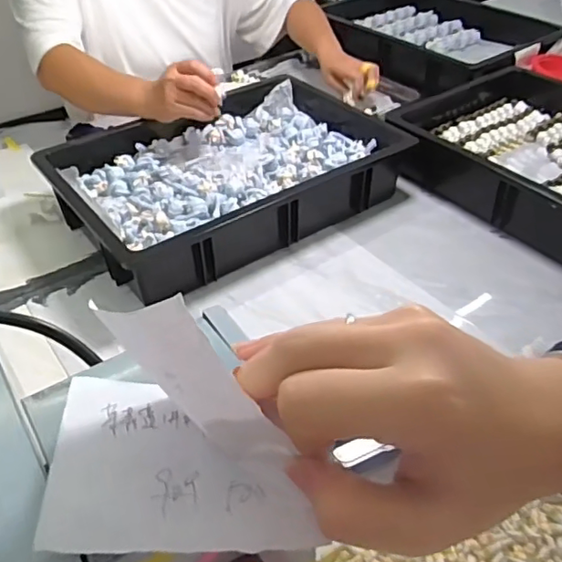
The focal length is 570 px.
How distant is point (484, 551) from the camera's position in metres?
0.432

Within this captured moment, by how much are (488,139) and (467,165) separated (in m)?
0.136

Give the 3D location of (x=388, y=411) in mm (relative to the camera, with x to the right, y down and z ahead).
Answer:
(32, 39, 171)

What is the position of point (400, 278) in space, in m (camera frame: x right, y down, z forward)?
(0.146, -0.003, 0.704)

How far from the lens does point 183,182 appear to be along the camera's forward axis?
77.9 cm

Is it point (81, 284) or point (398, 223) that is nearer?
point (81, 284)

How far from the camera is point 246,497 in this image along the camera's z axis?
0.205 metres

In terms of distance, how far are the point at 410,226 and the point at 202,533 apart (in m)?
0.661

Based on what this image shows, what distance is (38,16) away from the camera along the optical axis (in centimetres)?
89.6

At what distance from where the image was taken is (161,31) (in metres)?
1.008

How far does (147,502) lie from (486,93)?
913 mm

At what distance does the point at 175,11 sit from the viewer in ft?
3.319

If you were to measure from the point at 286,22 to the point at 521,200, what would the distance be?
64.1 centimetres

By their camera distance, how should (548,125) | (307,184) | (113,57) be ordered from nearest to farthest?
(307,184) < (548,125) < (113,57)

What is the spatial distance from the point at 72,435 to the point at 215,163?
0.684 meters

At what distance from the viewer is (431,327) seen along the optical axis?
183 millimetres

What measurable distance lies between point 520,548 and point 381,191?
0.493m

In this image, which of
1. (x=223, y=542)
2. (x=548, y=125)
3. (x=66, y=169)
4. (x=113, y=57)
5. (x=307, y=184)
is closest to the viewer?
(x=223, y=542)

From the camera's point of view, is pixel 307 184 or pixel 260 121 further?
pixel 260 121

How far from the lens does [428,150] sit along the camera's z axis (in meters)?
0.803

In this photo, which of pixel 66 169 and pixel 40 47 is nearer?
pixel 66 169

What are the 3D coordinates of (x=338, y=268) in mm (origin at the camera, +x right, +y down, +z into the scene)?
(71, -15, 708)

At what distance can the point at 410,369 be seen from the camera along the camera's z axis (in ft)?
0.569
